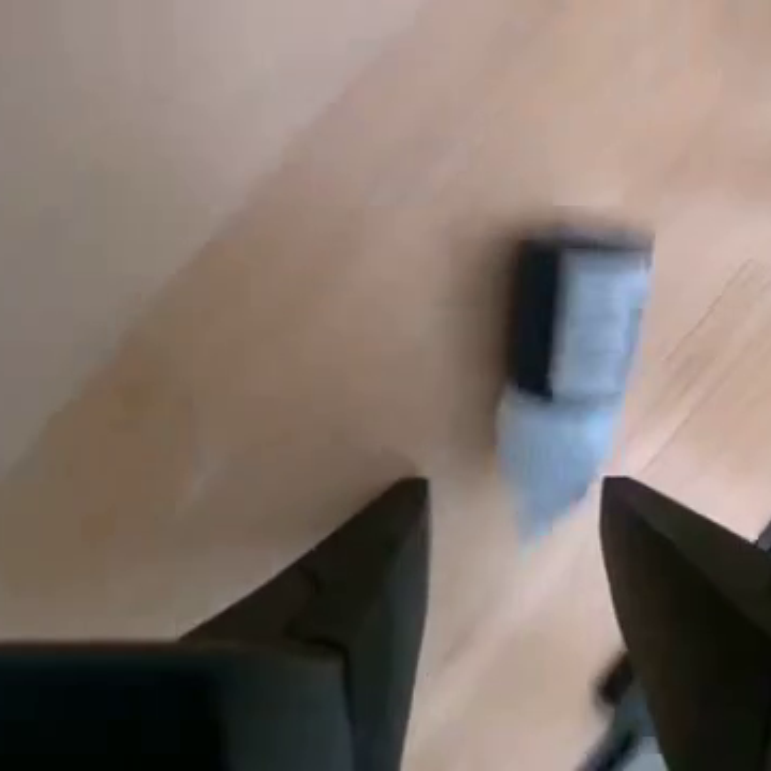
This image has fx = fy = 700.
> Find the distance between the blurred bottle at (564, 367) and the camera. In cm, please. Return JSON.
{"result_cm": 10.2}
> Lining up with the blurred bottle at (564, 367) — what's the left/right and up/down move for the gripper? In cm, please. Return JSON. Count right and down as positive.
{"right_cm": 0.6, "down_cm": -2.4}
